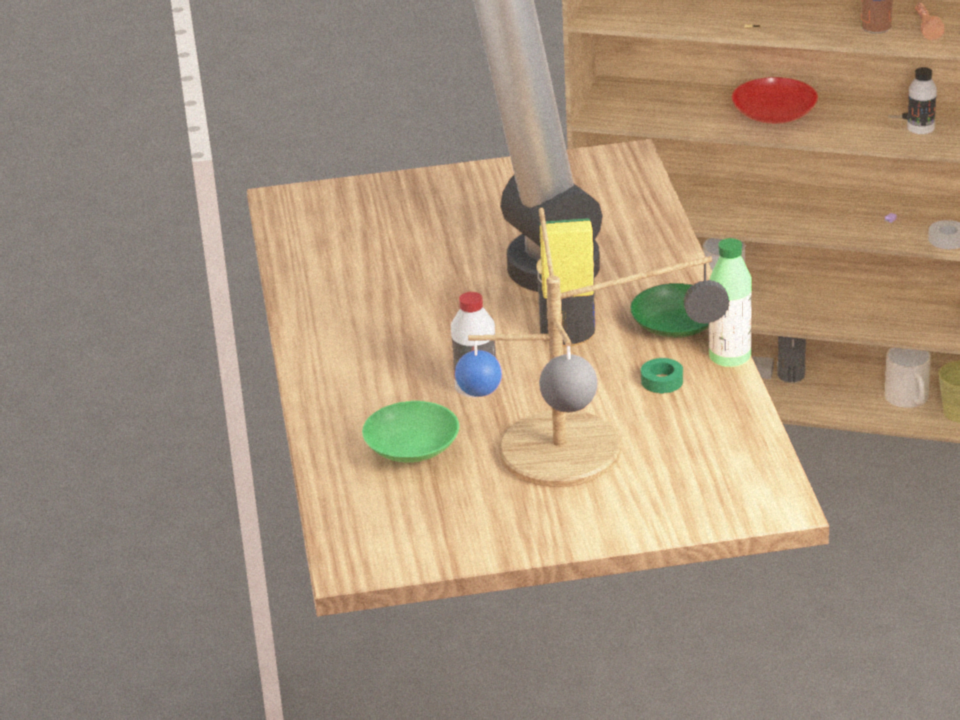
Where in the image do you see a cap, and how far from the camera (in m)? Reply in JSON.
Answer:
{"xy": [706, 301], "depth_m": 2.987}

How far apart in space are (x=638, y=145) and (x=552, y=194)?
432mm

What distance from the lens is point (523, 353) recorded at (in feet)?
10.814

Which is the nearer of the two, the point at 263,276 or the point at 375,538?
the point at 375,538

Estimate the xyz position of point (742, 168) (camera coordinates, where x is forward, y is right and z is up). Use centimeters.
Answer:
(468.2, 49.1, 35.9)

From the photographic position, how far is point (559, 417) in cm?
306.8

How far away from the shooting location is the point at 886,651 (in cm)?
416.7

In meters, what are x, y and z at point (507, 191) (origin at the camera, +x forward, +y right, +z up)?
(3.415, 0.038, 0.230)

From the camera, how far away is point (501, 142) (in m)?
5.700

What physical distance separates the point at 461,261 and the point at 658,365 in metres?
0.399

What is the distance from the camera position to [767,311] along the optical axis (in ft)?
15.338

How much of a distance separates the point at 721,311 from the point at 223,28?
11.445 feet

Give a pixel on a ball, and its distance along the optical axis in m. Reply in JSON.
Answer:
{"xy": [478, 374], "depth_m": 3.006}

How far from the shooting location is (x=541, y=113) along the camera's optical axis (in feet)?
10.749

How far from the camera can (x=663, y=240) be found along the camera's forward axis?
3.517 metres

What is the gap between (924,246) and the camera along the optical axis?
14.641ft

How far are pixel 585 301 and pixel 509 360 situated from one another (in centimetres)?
12.6

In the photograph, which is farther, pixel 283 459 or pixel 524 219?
pixel 283 459
